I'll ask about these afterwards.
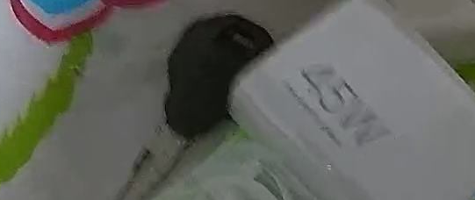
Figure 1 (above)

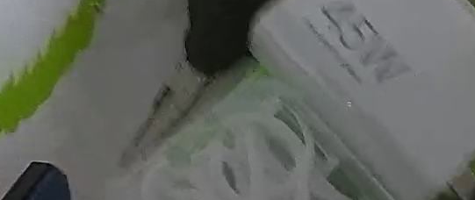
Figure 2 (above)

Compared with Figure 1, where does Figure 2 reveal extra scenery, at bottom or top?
Bottom

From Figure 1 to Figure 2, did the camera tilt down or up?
Down

